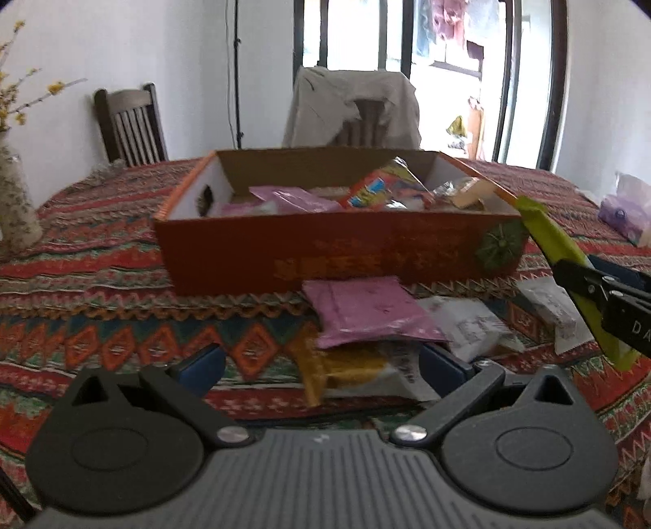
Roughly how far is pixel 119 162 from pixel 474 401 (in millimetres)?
762

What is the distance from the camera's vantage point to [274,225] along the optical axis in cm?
20.5

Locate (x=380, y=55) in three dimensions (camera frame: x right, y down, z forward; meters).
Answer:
(0.385, -1.458, 1.650)

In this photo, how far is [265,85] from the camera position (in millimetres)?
1585

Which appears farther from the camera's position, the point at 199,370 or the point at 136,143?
the point at 136,143

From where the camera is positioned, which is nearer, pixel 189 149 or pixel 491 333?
pixel 491 333

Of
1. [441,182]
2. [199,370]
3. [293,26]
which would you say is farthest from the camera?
[293,26]

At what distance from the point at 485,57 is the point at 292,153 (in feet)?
13.340

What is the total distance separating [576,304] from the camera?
0.469ft

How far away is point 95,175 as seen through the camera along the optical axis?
1.667ft

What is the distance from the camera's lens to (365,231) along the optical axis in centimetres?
21.7

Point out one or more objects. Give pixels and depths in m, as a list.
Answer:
- box (366,195): 0.340 m
- pink packet (366,309): 0.188 m

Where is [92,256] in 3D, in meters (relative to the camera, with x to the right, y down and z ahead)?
(-0.273, -0.018, 0.284)

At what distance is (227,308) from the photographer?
22.7cm

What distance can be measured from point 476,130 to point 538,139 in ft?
4.629

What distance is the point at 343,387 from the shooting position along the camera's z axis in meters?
0.157

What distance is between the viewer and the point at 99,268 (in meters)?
0.264

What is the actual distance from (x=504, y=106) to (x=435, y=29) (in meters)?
0.904
